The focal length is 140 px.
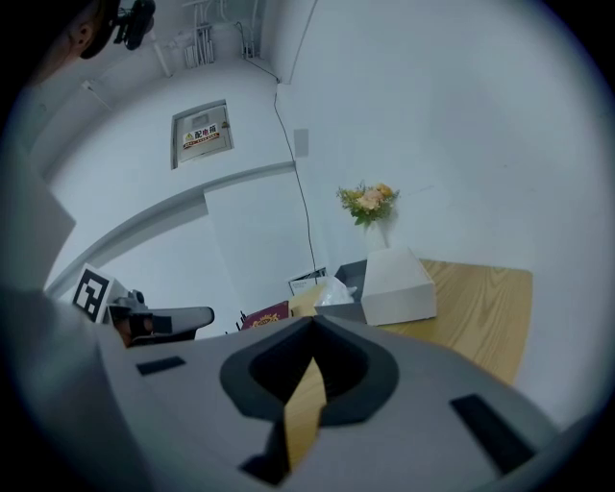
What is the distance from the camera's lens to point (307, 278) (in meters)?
1.019

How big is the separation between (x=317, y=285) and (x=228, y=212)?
724 millimetres

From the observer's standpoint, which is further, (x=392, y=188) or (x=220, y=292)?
(x=220, y=292)

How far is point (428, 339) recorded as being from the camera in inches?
6.95

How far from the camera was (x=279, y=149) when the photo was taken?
0.887 meters

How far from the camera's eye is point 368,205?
1.530ft

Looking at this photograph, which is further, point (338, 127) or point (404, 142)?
point (338, 127)

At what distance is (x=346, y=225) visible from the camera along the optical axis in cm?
79.8

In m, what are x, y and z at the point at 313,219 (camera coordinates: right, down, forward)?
(0.027, -0.183, 1.025)

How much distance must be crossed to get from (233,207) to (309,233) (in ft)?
1.794

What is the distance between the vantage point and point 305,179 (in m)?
0.980

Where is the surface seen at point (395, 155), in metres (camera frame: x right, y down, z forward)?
(0.277, -0.292, 0.386)

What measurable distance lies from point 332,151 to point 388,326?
2.581ft

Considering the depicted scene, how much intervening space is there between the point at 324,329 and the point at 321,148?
3.009 feet

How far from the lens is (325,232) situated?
1.044 meters

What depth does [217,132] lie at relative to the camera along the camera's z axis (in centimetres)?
80.2

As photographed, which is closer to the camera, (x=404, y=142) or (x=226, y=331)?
(x=404, y=142)

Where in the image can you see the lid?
(396, 287)
